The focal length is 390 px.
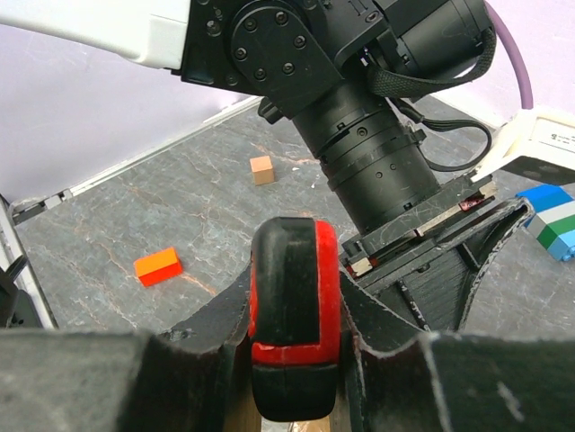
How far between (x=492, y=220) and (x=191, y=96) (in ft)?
2.155

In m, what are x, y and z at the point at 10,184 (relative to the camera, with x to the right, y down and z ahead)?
(-0.440, -0.049, 0.627)

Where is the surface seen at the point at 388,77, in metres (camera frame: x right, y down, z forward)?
(0.054, -0.073, 0.203)

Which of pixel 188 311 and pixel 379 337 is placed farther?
pixel 188 311

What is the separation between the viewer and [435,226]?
0.199 metres

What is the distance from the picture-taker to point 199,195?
1.938 ft

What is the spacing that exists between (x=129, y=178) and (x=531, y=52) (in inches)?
25.74

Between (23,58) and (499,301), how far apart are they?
0.692 meters

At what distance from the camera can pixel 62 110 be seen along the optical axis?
1.992ft

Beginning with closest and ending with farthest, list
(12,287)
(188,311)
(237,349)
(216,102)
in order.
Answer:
1. (237,349)
2. (12,287)
3. (188,311)
4. (216,102)

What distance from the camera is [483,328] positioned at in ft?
1.412

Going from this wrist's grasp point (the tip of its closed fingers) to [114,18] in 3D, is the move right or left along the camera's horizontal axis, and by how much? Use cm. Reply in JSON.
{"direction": "left", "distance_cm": 7.5}

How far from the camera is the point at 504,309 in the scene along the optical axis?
17.45 inches

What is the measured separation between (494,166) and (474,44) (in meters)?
0.065

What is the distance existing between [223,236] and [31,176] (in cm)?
35.4

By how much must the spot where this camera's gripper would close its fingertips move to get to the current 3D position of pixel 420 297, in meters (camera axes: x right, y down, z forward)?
(0.068, 0.026, 0.056)

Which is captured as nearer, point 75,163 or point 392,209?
point 392,209

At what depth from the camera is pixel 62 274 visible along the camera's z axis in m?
0.514

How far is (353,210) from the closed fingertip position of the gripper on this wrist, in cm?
9.1

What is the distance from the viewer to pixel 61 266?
0.521 m

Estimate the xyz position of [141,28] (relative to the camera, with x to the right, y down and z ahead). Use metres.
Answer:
(-0.062, -0.080, 0.166)

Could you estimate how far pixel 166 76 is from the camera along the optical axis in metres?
0.681

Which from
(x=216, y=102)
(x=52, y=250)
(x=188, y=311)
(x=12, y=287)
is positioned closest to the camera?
(x=12, y=287)

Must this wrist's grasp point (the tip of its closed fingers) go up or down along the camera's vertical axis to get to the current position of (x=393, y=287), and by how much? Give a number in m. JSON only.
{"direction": "down", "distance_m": 0.021}

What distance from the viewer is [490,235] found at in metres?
0.199

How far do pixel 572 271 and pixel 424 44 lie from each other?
42.4 cm

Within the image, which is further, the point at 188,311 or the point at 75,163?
the point at 75,163
